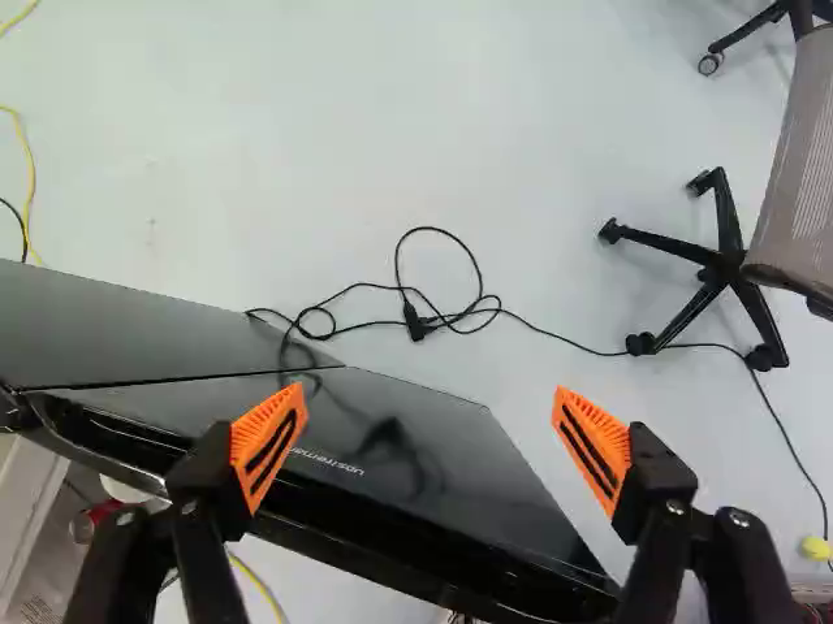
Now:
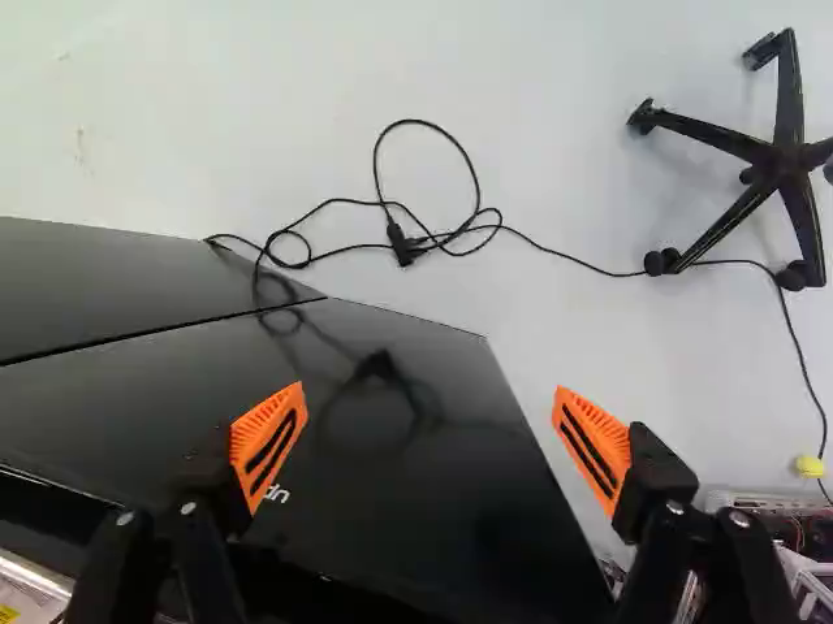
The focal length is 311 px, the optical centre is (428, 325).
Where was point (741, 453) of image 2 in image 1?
hidden
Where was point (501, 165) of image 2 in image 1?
[499, 263]
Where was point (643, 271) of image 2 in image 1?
[626, 351]
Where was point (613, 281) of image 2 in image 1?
[601, 359]
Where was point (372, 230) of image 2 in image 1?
[391, 310]
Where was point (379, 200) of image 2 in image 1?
[398, 286]
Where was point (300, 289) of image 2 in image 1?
[321, 357]
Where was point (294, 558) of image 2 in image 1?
[379, 500]
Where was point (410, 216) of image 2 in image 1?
[423, 299]
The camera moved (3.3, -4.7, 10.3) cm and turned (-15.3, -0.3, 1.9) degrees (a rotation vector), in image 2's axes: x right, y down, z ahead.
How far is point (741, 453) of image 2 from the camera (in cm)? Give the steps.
Same point in image 1: hidden, so can't triangulate
Estimated depth ≈ 93.5 cm
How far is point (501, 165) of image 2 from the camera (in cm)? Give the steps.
Same point in image 1: (499, 263)
Lens distortion: small
Corrected for the turn = (499, 263) rotated by (15.3, 0.3, -1.9) degrees = (504, 167)
Shift in x = 504 - 501 = 3 px, too small to triangulate
Estimated depth ≈ 84.9 cm
